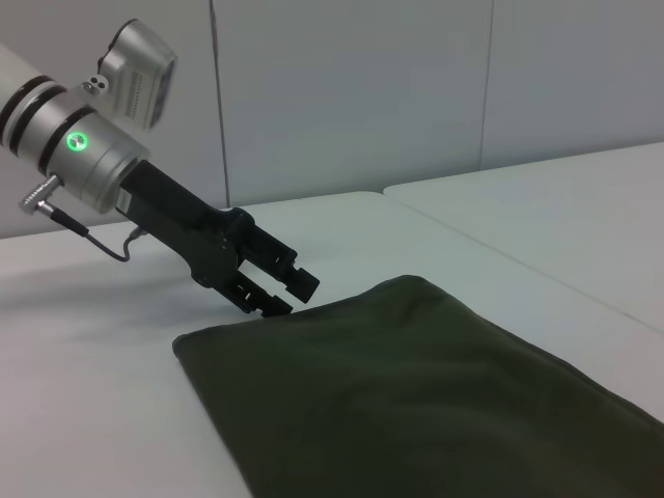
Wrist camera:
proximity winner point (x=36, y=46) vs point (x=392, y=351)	point (x=392, y=351)
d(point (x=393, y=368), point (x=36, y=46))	20 inches
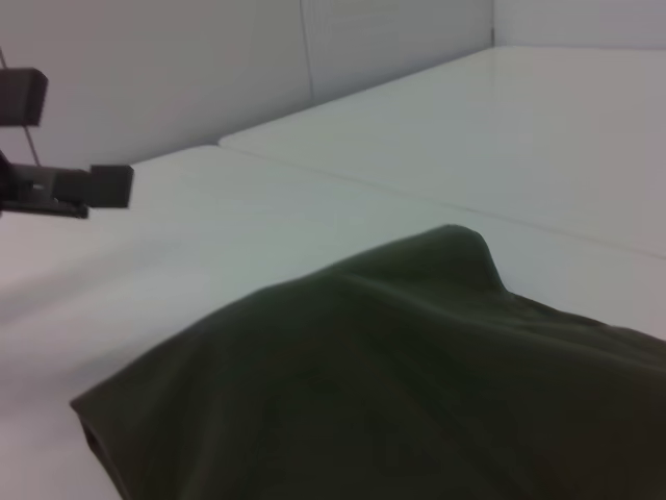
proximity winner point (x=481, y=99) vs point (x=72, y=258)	point (x=72, y=258)
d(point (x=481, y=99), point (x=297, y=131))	10 inches
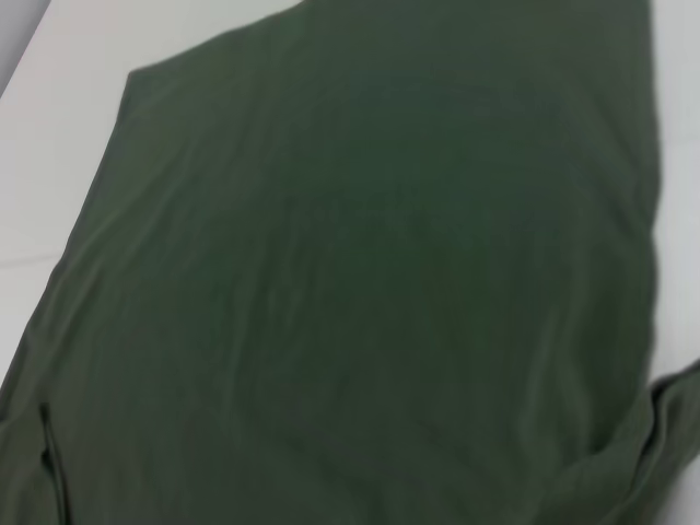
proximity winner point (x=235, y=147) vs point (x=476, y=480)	point (x=476, y=480)
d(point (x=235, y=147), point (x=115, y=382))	9 inches
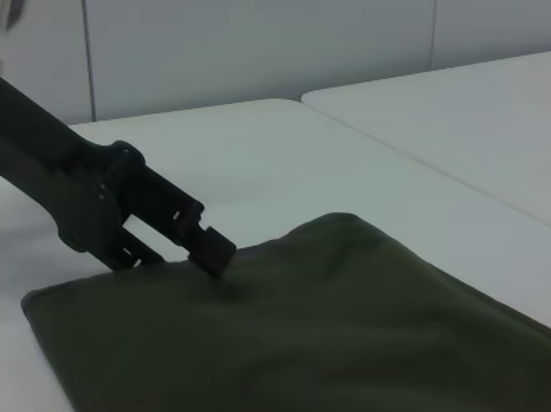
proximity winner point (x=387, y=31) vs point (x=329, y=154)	point (x=329, y=154)
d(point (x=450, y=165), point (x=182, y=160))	8 inches
